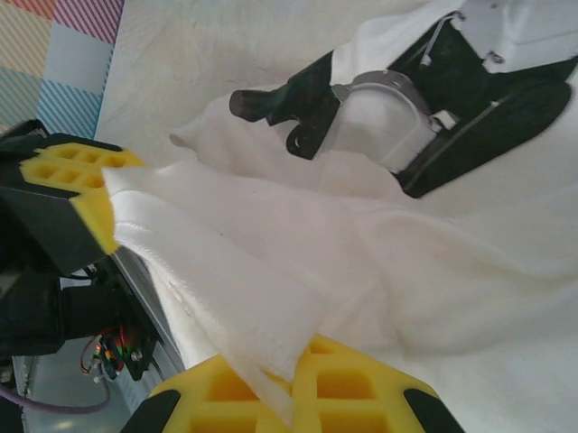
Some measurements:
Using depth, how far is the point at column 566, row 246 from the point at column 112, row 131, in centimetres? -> 55.8 centimetres
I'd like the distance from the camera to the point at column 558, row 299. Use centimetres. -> 13.2 centimetres
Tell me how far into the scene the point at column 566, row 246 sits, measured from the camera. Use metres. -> 0.127 metres
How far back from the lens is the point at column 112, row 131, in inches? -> 20.8 inches
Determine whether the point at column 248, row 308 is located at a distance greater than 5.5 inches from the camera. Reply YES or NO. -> NO
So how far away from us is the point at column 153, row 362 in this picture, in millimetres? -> 392 millimetres
